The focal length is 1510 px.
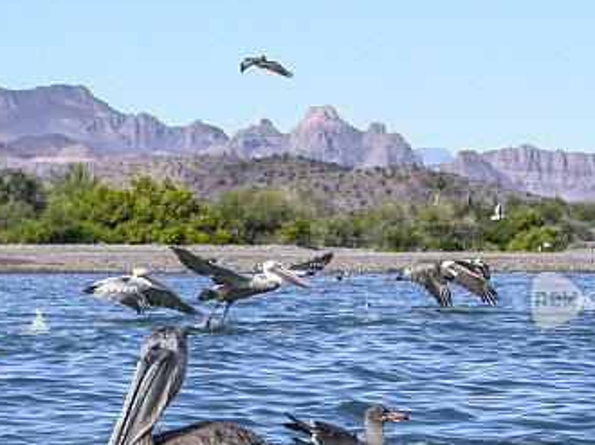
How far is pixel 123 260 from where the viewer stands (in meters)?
69.7

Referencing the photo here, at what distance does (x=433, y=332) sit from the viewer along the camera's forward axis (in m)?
28.3

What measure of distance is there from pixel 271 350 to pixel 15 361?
4530 millimetres

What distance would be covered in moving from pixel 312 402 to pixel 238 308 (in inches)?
844

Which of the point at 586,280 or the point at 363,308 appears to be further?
the point at 586,280

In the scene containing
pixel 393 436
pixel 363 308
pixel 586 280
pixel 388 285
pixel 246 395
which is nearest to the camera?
pixel 393 436

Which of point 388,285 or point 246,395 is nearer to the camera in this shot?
point 246,395

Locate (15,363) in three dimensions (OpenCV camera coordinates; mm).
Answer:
(-3900, 1942, 20626)

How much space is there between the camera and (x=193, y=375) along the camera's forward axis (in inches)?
751

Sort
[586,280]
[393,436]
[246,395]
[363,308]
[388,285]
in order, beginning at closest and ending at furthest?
1. [393,436]
2. [246,395]
3. [363,308]
4. [388,285]
5. [586,280]

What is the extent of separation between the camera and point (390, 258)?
7924 centimetres

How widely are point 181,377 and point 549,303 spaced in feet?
119

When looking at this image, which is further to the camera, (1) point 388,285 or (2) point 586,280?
(2) point 586,280

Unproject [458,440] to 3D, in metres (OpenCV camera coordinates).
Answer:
(1.41, 1.92, 13.26)

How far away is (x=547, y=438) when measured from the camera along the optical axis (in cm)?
1349

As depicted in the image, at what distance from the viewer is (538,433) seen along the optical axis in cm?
1387

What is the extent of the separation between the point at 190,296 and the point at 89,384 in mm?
33215

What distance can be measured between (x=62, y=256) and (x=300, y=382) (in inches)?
2040

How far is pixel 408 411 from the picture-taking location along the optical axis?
15.4 meters

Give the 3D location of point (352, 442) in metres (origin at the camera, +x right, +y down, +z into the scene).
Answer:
(0.41, 1.63, 11.17)

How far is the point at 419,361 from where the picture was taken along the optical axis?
71.8ft

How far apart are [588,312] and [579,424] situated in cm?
2692

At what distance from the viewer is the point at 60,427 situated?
1364cm
